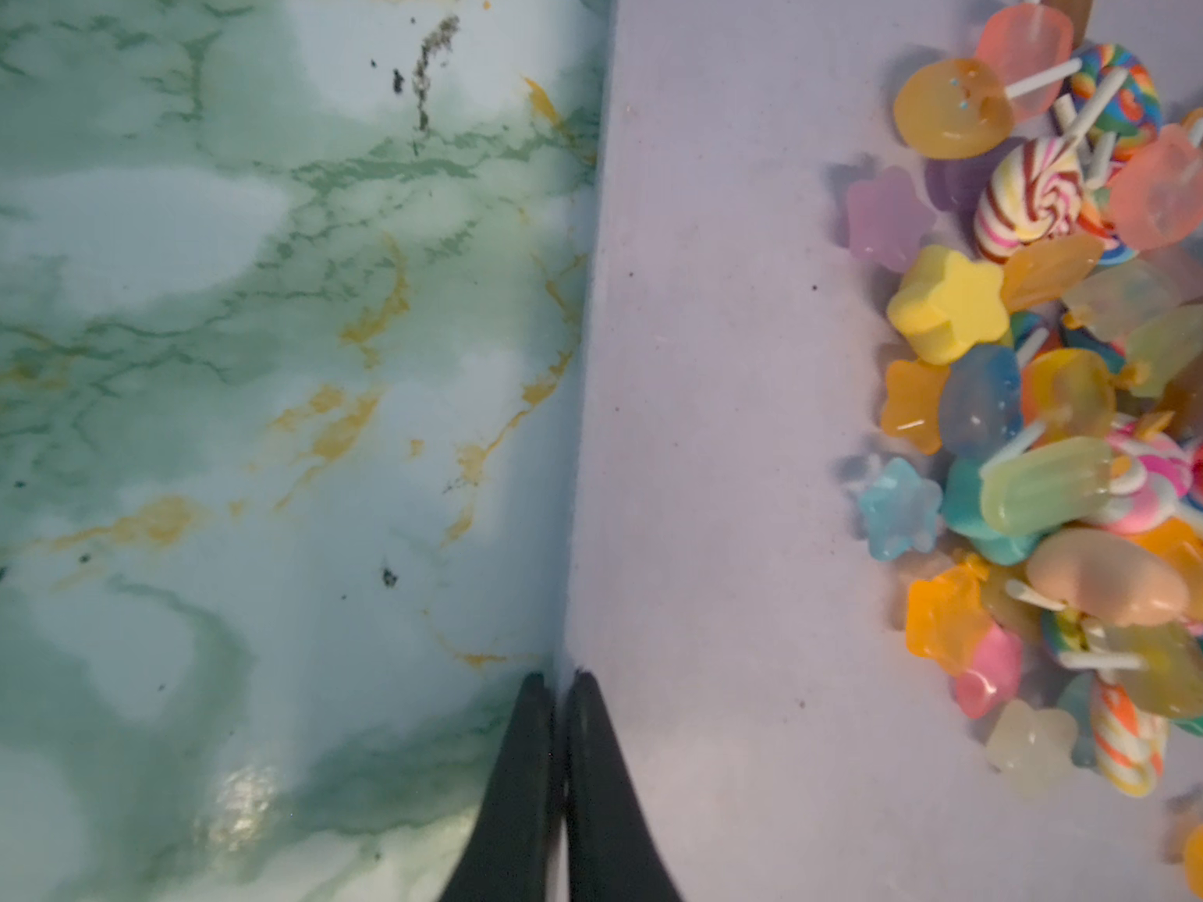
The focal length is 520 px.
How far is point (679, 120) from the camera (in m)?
0.107
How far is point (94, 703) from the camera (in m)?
0.086
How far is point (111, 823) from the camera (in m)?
0.087
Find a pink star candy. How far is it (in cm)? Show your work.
Location: (890, 221)
Opposite edges: (872, 261), (903, 170)
Size in the image = √((903 - 872)² + (261 - 170)²) = 96 px
Actual size ≈ 2.1 cm
Depth = focal length × actual size / size in the image = 520 × 2.1 / 96 = 11.4 cm
